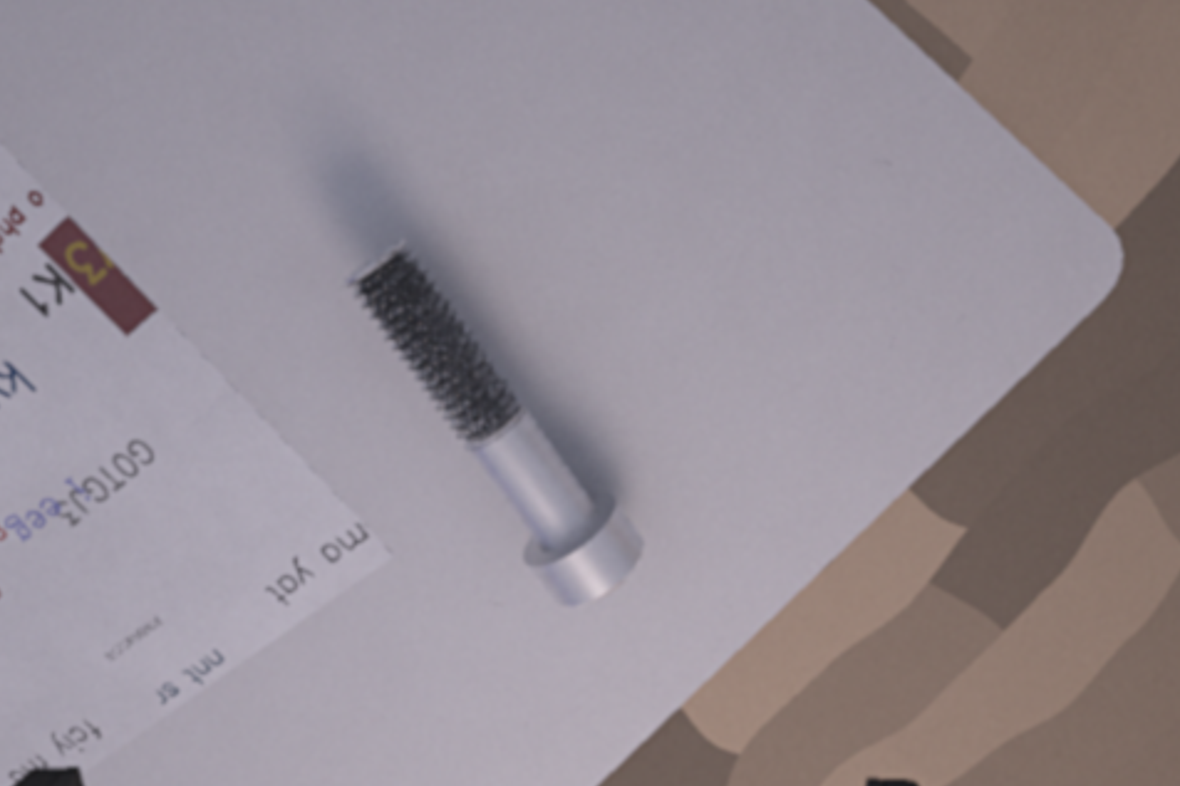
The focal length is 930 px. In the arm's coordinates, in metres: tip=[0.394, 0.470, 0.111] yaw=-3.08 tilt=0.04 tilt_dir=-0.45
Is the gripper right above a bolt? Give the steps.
Bolt: at (501, 435)
Spot straight below the gripper: (542, 397)
Gap right in the picture ≈ -0.009 m
Gap up in the picture ≈ -0.001 m
Picture right, in the arm's axes = (cos(yaw), sin(yaw)) = (cos(-3.08), sin(-3.08)) = (-0.998, -0.062)
Picture up, in the arm's axes = (-sin(yaw), cos(yaw)) = (0.062, -0.998)
Move = gap right × picture right + gap up × picture up = -0.009 × (-0.998, -0.062) + (-0.001) × (0.062, -0.998) = (0.009, 0.002) m
Target = tip + move = (0.394, 0.470) + (0.009, 0.002) = (0.403, 0.472) m
Distance to move = √(0.009² + 0.002²) = 0.009 m
Lined up (within 0.02 m)? 0.009 < 0.02, so yes
